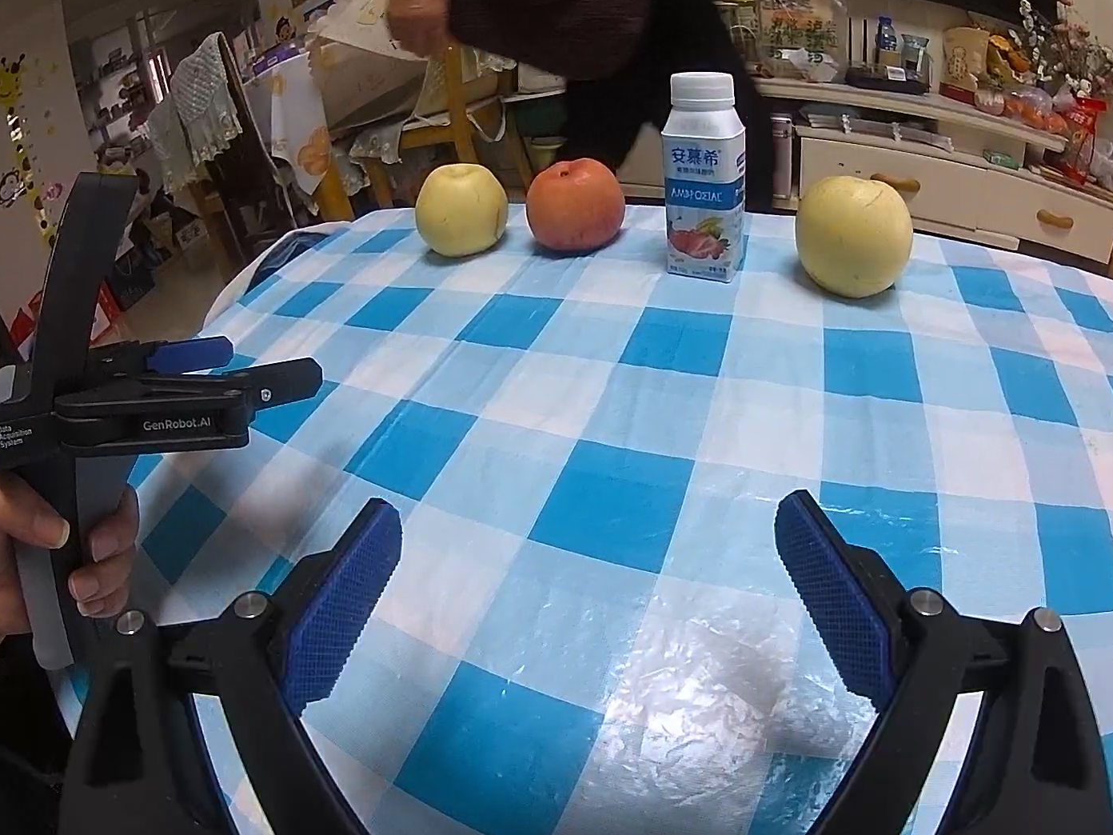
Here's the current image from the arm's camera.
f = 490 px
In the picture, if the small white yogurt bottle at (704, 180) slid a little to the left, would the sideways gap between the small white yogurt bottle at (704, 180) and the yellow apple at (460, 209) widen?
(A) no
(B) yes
(A) no
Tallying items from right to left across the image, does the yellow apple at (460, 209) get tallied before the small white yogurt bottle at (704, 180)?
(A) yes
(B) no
(B) no
